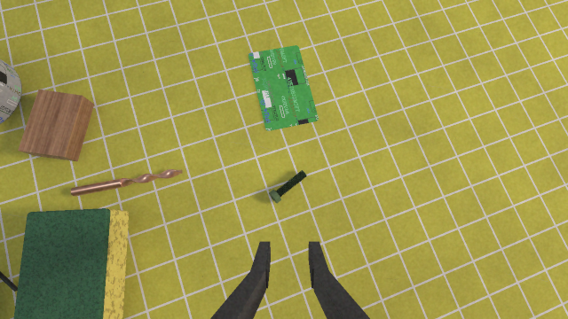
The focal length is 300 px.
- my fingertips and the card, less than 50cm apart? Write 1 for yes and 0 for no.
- 1
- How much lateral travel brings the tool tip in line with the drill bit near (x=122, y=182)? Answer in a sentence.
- Compared with the fingertips, the drill bit near (x=122, y=182) sits off to the side by 14.8cm to the left.
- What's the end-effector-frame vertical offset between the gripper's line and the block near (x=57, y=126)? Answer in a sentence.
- The end-effector-frame vertical offset from the gripper line to the block near (x=57, y=126) comes out to 4.8cm up.
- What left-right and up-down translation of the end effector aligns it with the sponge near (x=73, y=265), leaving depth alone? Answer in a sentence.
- You point straight at the sponge near (x=73, y=265) after moving 15.6cm to the left and 4.3cm down.
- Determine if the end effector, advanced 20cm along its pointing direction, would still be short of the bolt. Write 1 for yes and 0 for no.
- 0
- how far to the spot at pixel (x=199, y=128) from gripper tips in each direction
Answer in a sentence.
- The arm brings its fingertips to the spot at pixel (x=199, y=128) by translating the gripper 8.6cm to the left, 4.0cm up and 14.3cm forward.
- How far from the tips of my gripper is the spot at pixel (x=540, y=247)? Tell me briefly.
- The spot at pixel (x=540, y=247) sits 27.7cm from the gripper's fingertips.
